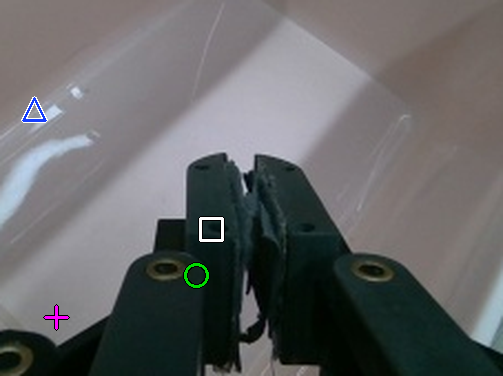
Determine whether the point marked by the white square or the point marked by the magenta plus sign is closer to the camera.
That's the point marked by the white square.

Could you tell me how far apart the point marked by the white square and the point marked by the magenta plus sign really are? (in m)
They're about 0.120 m apart.

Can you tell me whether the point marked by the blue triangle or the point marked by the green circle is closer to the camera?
The point marked by the green circle sits closer.

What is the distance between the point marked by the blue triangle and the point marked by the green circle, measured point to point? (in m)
It comes to 0.170 m.

